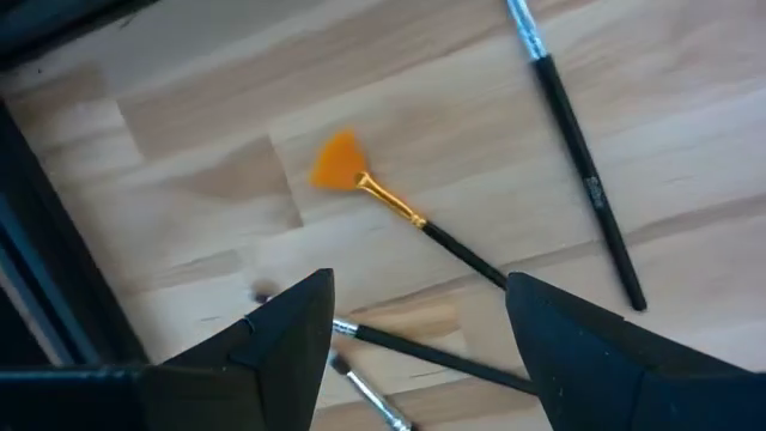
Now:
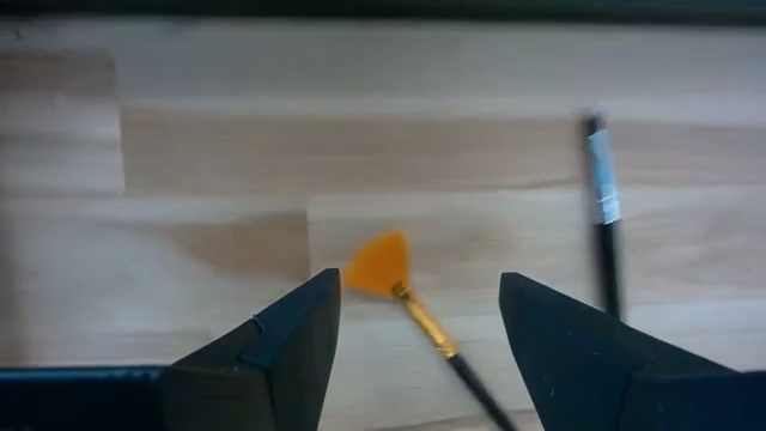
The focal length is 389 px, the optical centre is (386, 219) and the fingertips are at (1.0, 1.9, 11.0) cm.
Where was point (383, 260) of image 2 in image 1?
[341, 159]
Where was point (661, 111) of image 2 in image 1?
out of view
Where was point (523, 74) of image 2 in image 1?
out of view
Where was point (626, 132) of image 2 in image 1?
out of view
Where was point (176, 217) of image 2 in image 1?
[183, 169]
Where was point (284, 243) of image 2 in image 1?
[262, 168]
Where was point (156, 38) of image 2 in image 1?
[119, 38]
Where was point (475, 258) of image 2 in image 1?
[427, 132]
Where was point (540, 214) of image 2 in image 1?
[473, 73]
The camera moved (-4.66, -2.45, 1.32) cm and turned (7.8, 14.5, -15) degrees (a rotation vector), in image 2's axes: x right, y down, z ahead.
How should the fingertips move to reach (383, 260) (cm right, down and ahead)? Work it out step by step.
In image 1: (341, 159)
Lens distortion: small
Without the rotation = (341, 159) rotated by (-7.8, -14.5, 15) degrees = (250, 187)
Shift in x = 250 - 383 = -133 px
Pixels from centre = 250 - 386 = -136 px
Depth = (focal length * move right - pixels from centre * move ahead) / shift = (389 * (-4.66) - (-136) * 1.32) / (-133) = (-1812.74 - (-179.52)) / (-133) = -1633.22 / (-133) = 12.3 cm
Right of the camera = (x - centre x) * depth / focal length = (383 - 386) * 12.3 / 389 = -0.1 cm
Down from the camera = (y - centre y) * depth / focal length = (260 - 219) * 12.3 / 389 = 1.3 cm
Offset = (right, down, depth) - fingertips = (-0.1, 1.3, 12.3) - (1.0, 1.9, 11.0) = (-1.1, -0.6, 1.3) cm
Between the fingers? maybe
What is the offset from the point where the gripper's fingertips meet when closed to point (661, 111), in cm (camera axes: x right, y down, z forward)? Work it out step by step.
In image 1: out of view, so can't triangulate
Depth ~ 12.6 cm
Right of the camera = (x - centre x) * depth / focal length = (661 - 386) * 12.6 / 389 = 8.9 cm
Down from the camera = (y - centre y) * depth / focal length = (111 - 219) * 12.6 / 389 = -3.5 cm
Offset = (right, down, depth) - fingertips = (8.9, -3.5, 12.6) - (1.0, 1.9, 11.0) = (7.9, -5.4, 1.6) cm
Between the fingers? no
